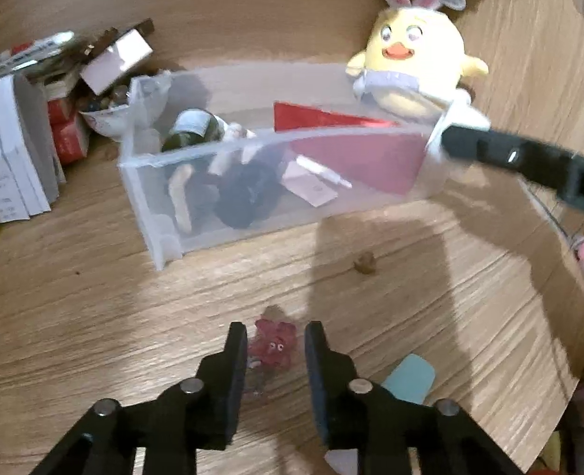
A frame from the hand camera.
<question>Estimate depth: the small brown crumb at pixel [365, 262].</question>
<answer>around 18.7 cm</answer>
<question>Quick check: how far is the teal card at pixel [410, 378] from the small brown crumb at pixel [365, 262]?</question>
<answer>around 8.3 cm</answer>
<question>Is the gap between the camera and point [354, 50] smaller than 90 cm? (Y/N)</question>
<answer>Y</answer>
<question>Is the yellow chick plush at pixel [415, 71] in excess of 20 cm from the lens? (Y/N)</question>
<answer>Y</answer>
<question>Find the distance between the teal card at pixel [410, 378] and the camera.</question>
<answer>around 12.5 cm</answer>
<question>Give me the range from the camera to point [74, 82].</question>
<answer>around 19.5 cm</answer>
